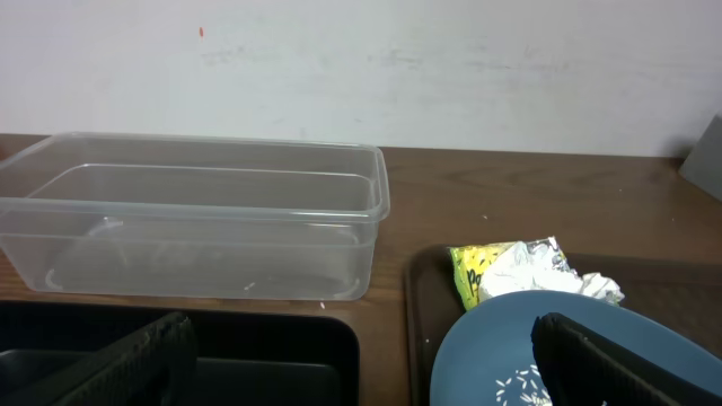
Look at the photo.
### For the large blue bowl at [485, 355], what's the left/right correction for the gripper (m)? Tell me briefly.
Close to 0.087 m right.

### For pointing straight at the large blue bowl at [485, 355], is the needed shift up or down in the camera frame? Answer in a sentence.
It's down.

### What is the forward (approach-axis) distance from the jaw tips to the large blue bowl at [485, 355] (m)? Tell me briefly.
Roughly 0.113 m.

